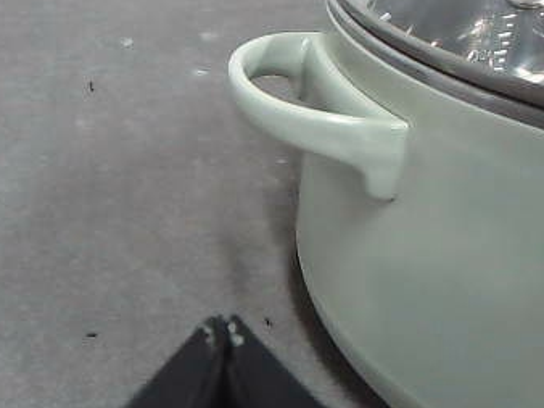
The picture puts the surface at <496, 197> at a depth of 7.3 inches.
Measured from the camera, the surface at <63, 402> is 10.6 inches away.
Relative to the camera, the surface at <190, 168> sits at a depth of 16.2 inches.
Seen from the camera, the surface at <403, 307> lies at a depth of 8.8 inches.
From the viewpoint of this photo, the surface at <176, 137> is 17.3 inches away.
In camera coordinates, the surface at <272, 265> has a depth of 13.4 inches.
